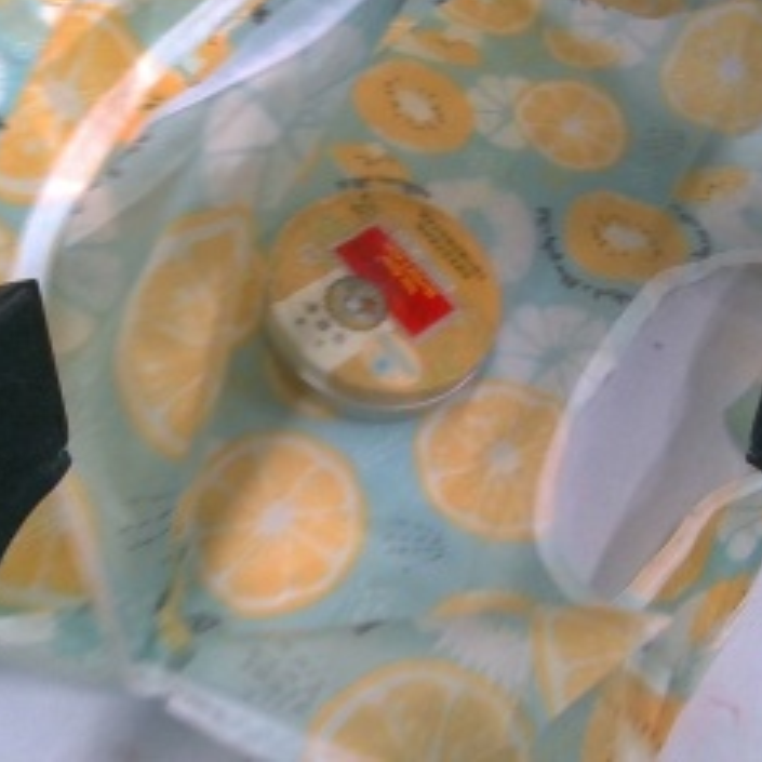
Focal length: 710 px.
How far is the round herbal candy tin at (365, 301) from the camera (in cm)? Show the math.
Physical size ≈ 6.7 cm
Endpoints: (270, 301), (497, 301)
Size in pixels = 497 - 270 = 227 px
Depth = focal length · physical size / size in pixels = 710 · 6.7 / 227 = 21.0 cm
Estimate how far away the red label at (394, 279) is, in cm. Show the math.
Physical size ≈ 3.6 cm
Endpoints: (353, 238), (435, 320)
Size in pixels = √((435 - 353)² + (320 - 238)²) = 116 px
Depth = focal length · physical size / size in pixels = 710 · 3.6 / 116 = 22.0 cm
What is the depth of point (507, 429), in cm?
21.7
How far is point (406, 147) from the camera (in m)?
0.264
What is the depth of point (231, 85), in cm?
12.5
